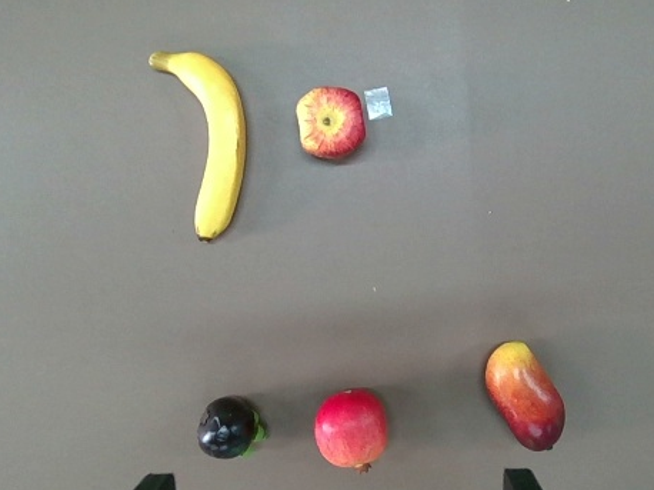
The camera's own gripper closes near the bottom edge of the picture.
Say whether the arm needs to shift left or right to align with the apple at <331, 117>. left
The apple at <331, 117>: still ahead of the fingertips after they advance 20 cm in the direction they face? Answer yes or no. yes
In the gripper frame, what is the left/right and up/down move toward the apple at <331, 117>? left by 3.3 cm; up by 17.6 cm
